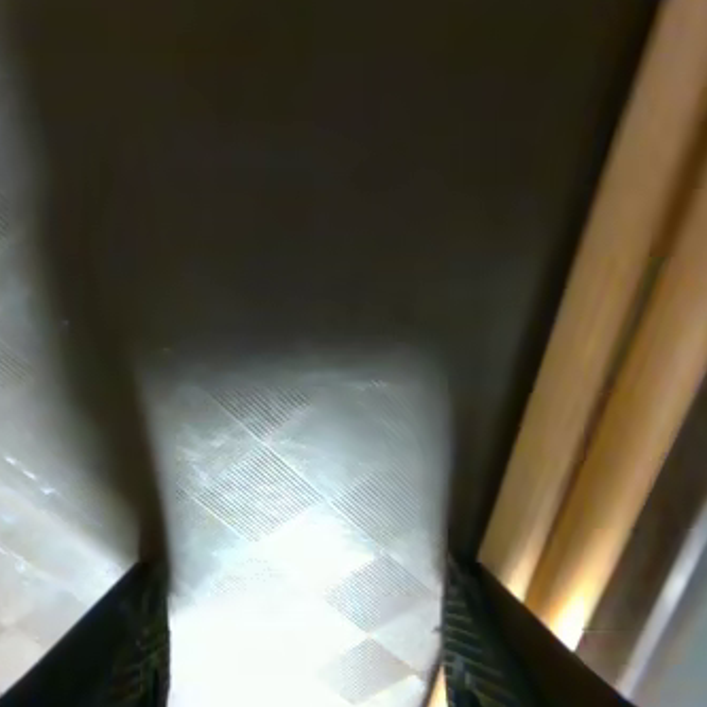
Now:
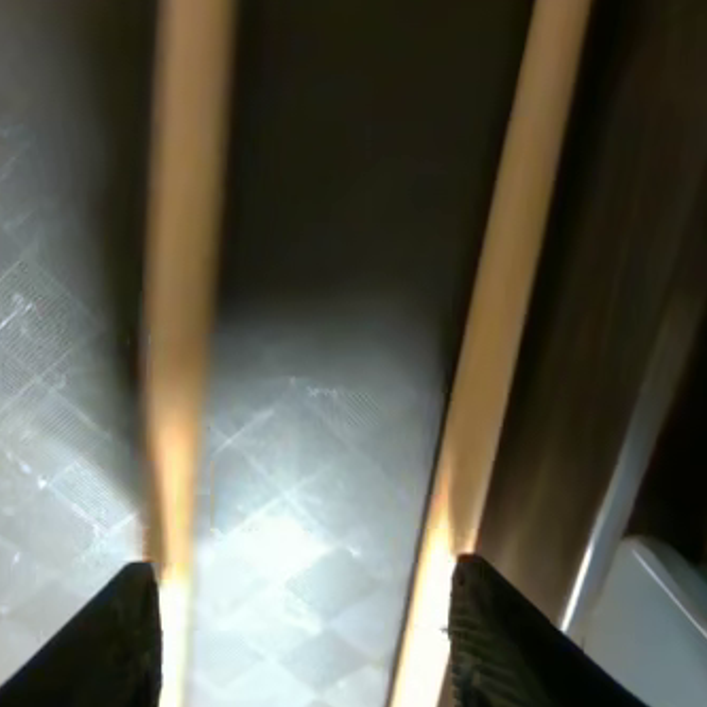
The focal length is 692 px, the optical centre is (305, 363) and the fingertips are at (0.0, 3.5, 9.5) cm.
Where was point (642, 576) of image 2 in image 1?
out of view
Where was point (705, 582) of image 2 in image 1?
out of view
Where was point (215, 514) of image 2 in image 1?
[242, 519]
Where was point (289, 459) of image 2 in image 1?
[333, 463]
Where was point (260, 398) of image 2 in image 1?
[296, 394]
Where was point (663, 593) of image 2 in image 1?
out of view
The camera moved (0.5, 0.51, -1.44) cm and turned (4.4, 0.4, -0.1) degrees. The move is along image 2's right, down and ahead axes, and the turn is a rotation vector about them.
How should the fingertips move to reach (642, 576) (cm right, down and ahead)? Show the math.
Match in image 1: out of view, so can't triangulate
Estimated depth ≈ 10.0 cm
Right of the camera = (x - centre x) * depth / focal length = (642 - 305) * 10.0 / 692 = 4.9 cm
Down from the camera = (y - centre y) * depth / focal length = (576 - 363) * 10.0 / 692 = 3.1 cm
From the fingertips = (right, down, depth) - fingertips = (4.9, 3.1, 10.0) - (0.0, 3.5, 9.5) = (4.9, -0.4, 0.5) cm
Between the fingers? maybe
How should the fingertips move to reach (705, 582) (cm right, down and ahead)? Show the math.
Match in image 1: out of view, so can't triangulate
Estimated depth ≈ 9.5 cm
Right of the camera = (x - centre x) * depth / focal length = (705 - 305) * 9.5 / 692 = 5.5 cm
Down from the camera = (y - centre y) * depth / focal length = (582 - 363) * 9.5 / 692 = 3.0 cm
From the fingertips = (right, down, depth) - fingertips = (5.5, 3.0, 9.5) - (0.0, 3.5, 9.5) = (5.5, -0.5, 0.0) cm
Between the fingers? no
